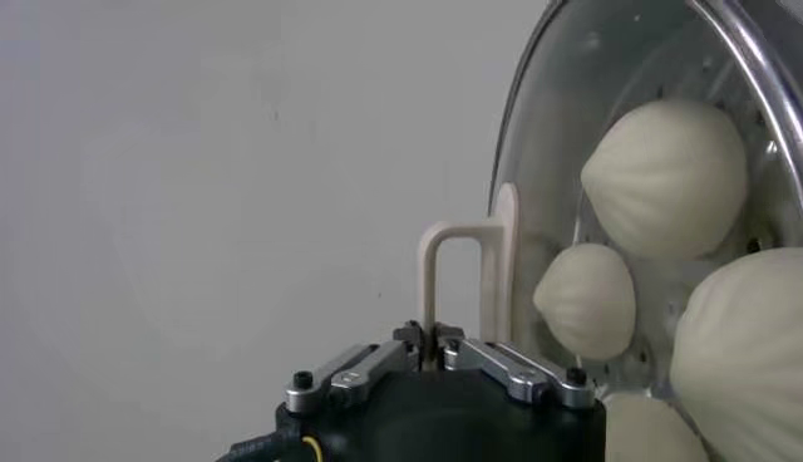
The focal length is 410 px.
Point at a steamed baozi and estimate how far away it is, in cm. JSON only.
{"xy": [665, 171], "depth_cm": 17.1}
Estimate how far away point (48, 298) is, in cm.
53.7
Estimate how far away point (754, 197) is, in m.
0.171
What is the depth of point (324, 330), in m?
0.543
